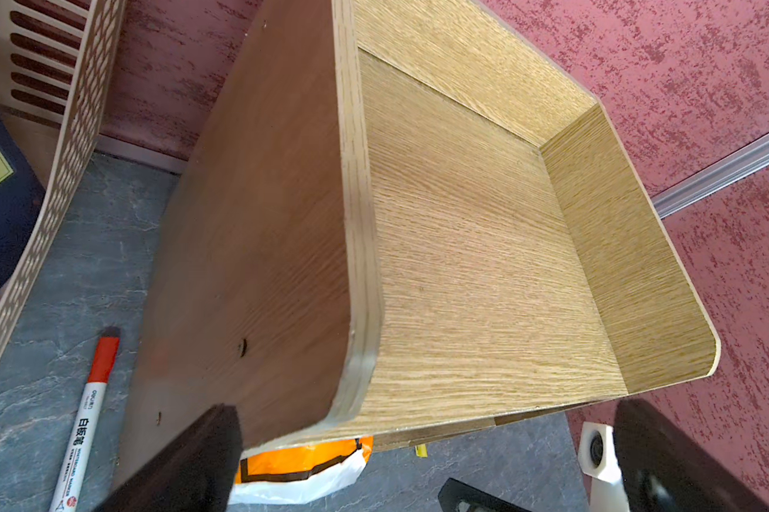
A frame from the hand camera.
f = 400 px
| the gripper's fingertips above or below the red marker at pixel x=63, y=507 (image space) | Above |
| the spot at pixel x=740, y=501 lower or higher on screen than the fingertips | Lower |
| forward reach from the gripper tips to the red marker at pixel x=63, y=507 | 11.0 centimetres |
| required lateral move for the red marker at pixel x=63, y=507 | Left |
